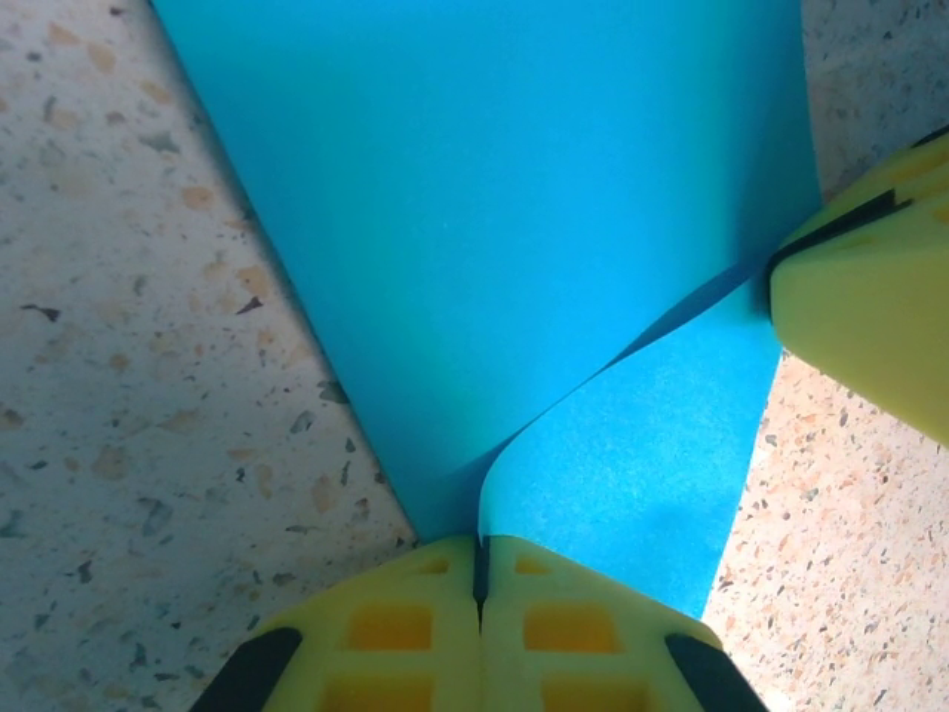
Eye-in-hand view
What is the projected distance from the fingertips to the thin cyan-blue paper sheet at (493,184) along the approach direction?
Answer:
approx. 1.7 cm
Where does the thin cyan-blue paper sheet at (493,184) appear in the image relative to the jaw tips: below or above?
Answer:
above
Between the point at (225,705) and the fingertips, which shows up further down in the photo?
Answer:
the point at (225,705)
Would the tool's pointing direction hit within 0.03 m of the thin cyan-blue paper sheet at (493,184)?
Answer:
no
